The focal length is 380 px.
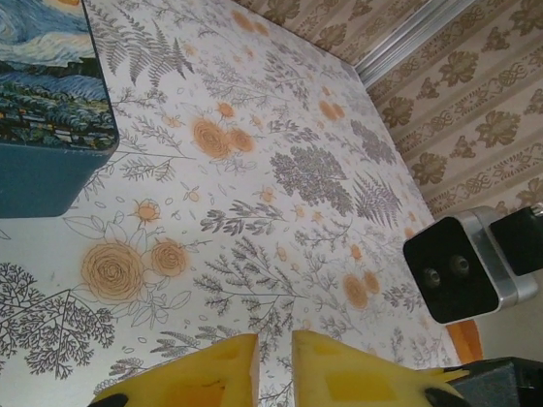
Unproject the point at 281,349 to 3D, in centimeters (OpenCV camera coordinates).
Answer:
(0.8, 11.7, 29.9)

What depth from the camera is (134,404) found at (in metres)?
0.06

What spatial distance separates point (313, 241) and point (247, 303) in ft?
0.41

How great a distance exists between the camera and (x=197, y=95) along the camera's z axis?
0.39m

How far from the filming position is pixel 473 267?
0.490ft

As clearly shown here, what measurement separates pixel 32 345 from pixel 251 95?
35.4 centimetres

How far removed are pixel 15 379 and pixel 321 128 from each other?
46.5 centimetres

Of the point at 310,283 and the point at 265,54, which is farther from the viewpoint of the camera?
the point at 265,54

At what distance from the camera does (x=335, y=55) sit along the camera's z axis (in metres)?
0.78

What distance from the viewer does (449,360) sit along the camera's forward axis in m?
0.47

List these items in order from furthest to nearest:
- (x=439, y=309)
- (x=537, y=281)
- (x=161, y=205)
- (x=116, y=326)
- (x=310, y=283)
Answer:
(x=310, y=283) > (x=161, y=205) > (x=116, y=326) > (x=439, y=309) > (x=537, y=281)

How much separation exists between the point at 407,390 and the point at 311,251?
0.33 metres

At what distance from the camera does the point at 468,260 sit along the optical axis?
0.15 metres

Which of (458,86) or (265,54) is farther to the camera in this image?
(458,86)

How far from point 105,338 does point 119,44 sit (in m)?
0.26

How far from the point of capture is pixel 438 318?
0.557 ft

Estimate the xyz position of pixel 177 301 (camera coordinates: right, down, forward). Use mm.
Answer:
(-64, 68, 258)

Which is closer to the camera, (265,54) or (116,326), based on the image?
(116,326)

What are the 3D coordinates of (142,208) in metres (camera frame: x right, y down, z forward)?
(-0.095, 0.004, 0.275)

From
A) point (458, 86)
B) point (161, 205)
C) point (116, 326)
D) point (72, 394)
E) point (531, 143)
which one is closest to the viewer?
point (72, 394)

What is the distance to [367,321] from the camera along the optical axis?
1.299 ft

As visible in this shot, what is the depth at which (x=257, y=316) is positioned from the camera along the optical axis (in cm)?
29.8

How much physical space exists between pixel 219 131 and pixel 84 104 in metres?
0.20
